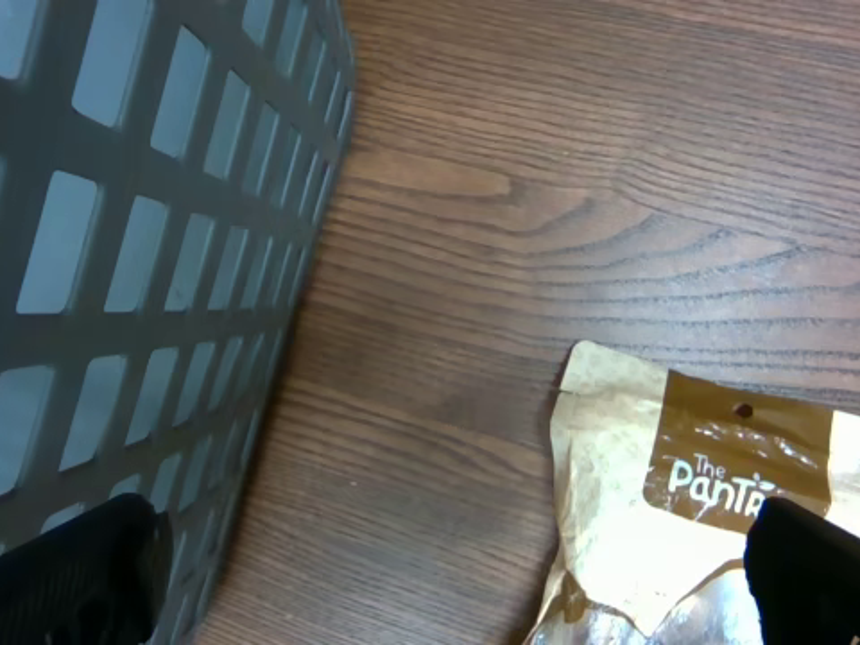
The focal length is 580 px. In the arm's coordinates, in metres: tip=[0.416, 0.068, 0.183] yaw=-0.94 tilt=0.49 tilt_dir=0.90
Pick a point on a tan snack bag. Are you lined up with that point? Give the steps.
Tan snack bag: pixel (678, 448)
Spot straight below the gripper: (491, 402)
Offset right in the picture ≈ 0.079 m
Offset up in the picture ≈ -0.014 m
Picture right, in the arm's axes = (cos(yaw), sin(yaw)) = (cos(-0.94), sin(-0.94)) = (0.590, -0.808)
Picture up, in the arm's axes = (-sin(yaw), cos(yaw)) = (0.808, 0.590)
Move = offset right × picture right + offset up × picture up = 0.079 × (0.590, -0.808) + (-0.014) × (0.808, 0.590) = (0.035, -0.072) m
New position = tip + move = (0.416, 0.068) + (0.035, -0.072) = (0.451, -0.004) m
Distance to move = √(0.035² + (-0.072)²) = 0.080 m
Lined up (within 0.02 m)? 0.080 ≥ 0.02, so no
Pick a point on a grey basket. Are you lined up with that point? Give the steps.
Grey basket: pixel (108, 135)
Spot straight below the gripper: (491, 402)
Offset right in the picture ≈ -0.066 m
Offset up in the picture ≈ 0.071 m
Picture right, in the arm's axes = (cos(yaw), sin(yaw)) = (cos(-0.94), sin(-0.94)) = (0.590, -0.808)
Picture up, in the arm's axes = (-sin(yaw), cos(yaw)) = (0.808, 0.590)
Move = offset right × picture right + offset up × picture up = -0.066 × (0.590, -0.808) + 0.071 × (0.808, 0.590) = (0.018, 0.095) m
New position = tip + move = (0.416, 0.068) + (0.018, 0.095) = (0.434, 0.163) m
Distance to move = √(0.018² + 0.095²) = 0.097 m
Lined up (within 0.02 m)? 0.097 ≥ 0.02, so no
